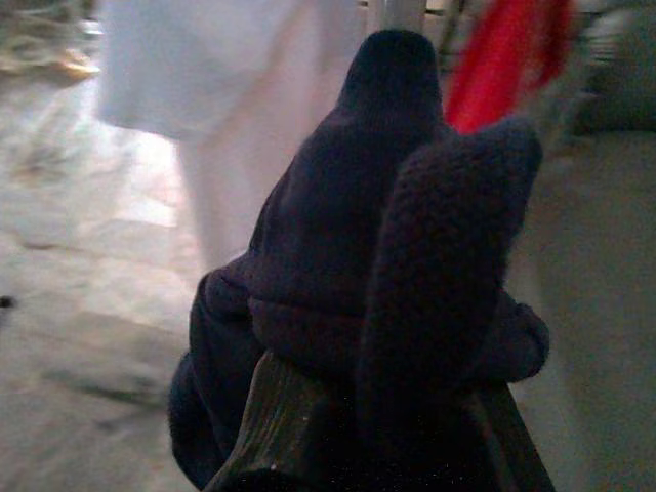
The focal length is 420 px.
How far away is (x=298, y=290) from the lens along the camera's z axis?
64 millimetres

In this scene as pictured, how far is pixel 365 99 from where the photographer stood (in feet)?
0.253

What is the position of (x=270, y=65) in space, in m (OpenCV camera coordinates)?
(-0.083, -0.251, 0.587)

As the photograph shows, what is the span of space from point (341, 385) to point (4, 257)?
114.3cm

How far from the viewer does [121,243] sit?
0.988 meters

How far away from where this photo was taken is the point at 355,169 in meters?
0.064

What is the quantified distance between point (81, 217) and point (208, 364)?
1111mm

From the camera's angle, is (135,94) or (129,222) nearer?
(135,94)

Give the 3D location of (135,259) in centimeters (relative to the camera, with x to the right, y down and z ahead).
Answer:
(-44.9, 4.3, 95.9)

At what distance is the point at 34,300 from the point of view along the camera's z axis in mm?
869

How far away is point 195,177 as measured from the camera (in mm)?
624

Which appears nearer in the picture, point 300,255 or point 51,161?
point 300,255

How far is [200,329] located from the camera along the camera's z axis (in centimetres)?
9.3

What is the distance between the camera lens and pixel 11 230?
0.985 m

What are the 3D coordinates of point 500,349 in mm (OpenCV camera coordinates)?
(28, 17, 66)

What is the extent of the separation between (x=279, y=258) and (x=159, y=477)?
76.5cm

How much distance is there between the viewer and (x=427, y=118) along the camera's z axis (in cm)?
7.7

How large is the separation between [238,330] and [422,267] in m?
0.045

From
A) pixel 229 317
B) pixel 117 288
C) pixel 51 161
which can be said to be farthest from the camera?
pixel 51 161

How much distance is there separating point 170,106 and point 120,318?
20.59 inches

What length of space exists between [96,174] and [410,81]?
1.261m

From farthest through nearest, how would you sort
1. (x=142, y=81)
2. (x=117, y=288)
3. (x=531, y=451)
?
(x=117, y=288), (x=142, y=81), (x=531, y=451)

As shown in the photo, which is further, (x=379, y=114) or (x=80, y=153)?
(x=80, y=153)
